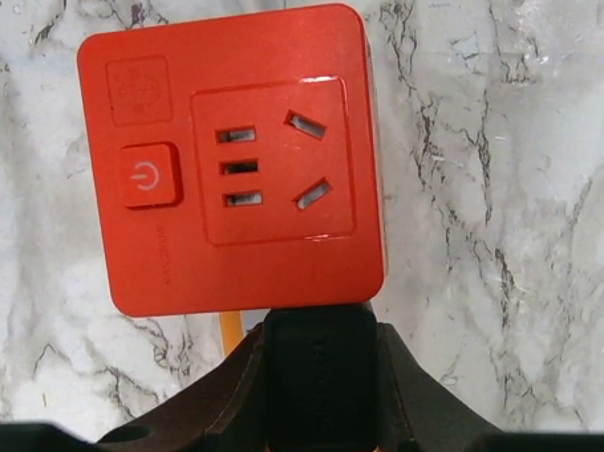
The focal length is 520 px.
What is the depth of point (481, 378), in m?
0.204
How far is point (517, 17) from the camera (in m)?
0.180
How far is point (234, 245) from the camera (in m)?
0.106
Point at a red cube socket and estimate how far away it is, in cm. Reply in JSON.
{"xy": [232, 133], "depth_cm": 10.4}
